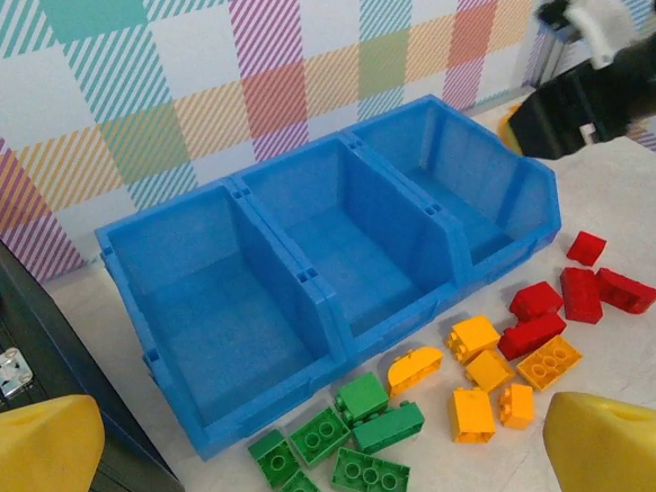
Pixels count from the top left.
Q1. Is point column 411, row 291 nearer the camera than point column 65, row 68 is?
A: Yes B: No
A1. B

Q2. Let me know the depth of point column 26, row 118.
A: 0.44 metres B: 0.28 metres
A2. A

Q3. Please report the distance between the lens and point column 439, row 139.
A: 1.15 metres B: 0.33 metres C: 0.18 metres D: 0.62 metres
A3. D

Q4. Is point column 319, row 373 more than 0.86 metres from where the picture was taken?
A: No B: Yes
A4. A

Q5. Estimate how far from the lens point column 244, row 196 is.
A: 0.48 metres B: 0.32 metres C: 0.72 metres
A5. A

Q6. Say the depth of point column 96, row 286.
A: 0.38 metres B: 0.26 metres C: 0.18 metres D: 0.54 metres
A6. D

